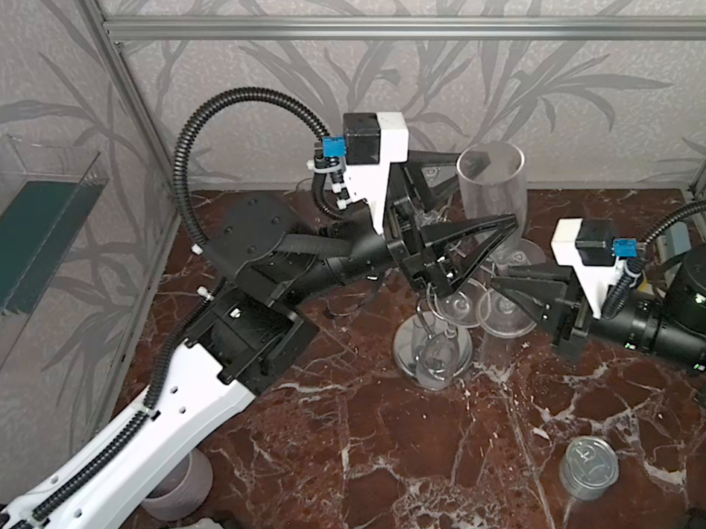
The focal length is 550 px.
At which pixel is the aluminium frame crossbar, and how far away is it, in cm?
(115, 28), 95.9 cm
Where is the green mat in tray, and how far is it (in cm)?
(25, 245), 65.4 cm
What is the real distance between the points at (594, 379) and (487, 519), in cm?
29.9
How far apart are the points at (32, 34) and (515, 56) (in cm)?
79.1
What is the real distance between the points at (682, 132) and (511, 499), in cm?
82.9
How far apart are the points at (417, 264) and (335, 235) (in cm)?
7.9
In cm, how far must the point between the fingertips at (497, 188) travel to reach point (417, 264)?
9.9
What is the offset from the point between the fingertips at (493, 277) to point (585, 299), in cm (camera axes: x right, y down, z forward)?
6.9, 1.4, -7.6
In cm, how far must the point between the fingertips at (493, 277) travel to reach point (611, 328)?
12.2
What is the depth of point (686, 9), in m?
0.970
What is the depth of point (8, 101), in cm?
77.7
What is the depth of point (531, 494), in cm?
82.7
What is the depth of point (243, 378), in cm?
44.2
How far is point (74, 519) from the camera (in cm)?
38.5
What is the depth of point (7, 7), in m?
0.771
